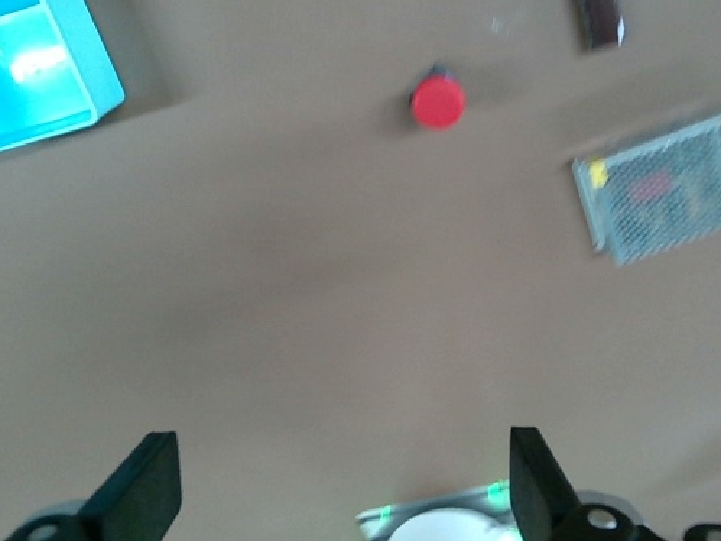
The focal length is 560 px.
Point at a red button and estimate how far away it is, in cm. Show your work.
Pixel: (438, 101)
Endpoints: (418, 122), (457, 83)
Span in pixels = √((457 − 418)² + (122 − 83)²) = 55 px
Real span ≈ 4.0 cm
Distance = focal length × real span ÷ span in pixels = 560 × 4.0 ÷ 55 = 40.7 cm
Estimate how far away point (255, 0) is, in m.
0.456
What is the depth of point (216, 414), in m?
0.616
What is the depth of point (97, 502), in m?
0.116
